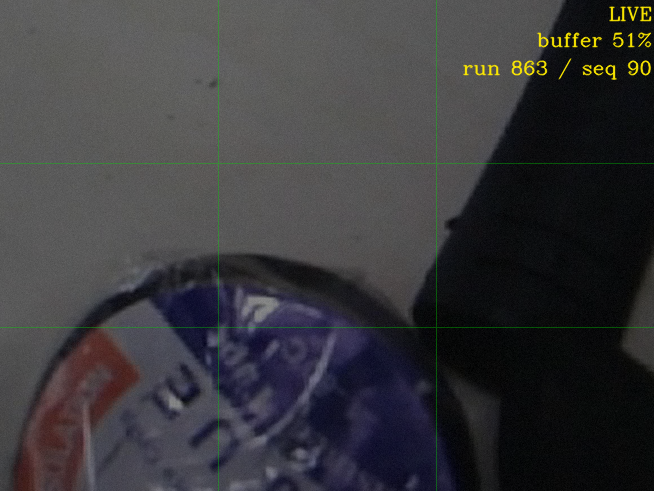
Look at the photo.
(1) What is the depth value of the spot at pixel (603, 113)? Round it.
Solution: 15 cm.
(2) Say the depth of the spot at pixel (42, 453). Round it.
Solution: 12 cm.
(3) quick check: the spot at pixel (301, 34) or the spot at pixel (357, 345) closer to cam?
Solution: The spot at pixel (357, 345).
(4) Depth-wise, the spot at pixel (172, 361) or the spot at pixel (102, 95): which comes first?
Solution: The spot at pixel (172, 361).
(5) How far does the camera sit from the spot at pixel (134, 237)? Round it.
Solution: 15 cm.
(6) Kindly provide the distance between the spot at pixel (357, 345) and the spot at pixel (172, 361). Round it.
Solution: 2 cm.
